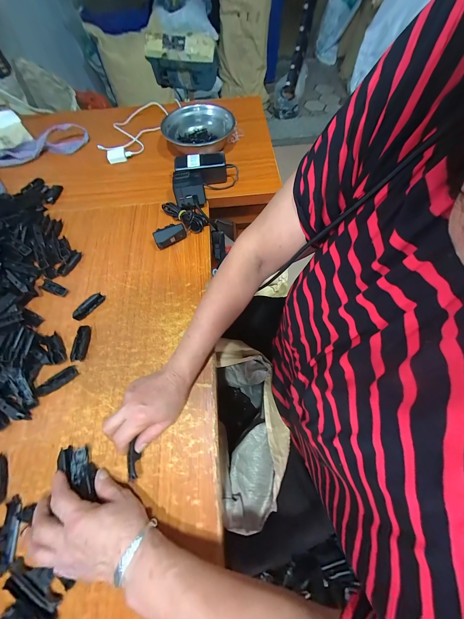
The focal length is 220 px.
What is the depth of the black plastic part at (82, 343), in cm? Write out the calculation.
Opposite edges: (86, 325), (76, 361)
True size ≈ 6.9 cm
Size in pixels = √((86 − 76)² + (361 − 325)²) = 37 px
Distance from the camera = focal length × true size ÷ size in pixels = 220 × 6.9 ÷ 37 = 41.0 cm
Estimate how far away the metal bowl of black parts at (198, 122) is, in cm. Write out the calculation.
Opposite edges: (160, 129), (235, 120)
True size ≈ 22.0 cm
Size in pixels = √((235 − 160)² + (129 − 120)²) = 76 px
Distance from the camera = focal length × true size ÷ size in pixels = 220 × 22.0 ÷ 76 = 63.7 cm
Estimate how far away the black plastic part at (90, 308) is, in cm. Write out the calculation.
Opposite edges: (74, 319), (102, 294)
True size ≈ 7.4 cm
Size in pixels = √((102 − 74)² + (319 − 294)²) = 38 px
Distance from the camera = focal length × true size ÷ size in pixels = 220 × 7.4 ÷ 38 = 42.8 cm
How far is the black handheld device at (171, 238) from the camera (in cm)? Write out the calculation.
Opposite edges: (154, 241), (185, 228)
True size ≈ 7.5 cm
Size in pixels = √((185 − 154)² + (241 − 228)²) = 34 px
Distance from the camera = focal length × true size ÷ size in pixels = 220 × 7.5 ÷ 34 = 48.5 cm
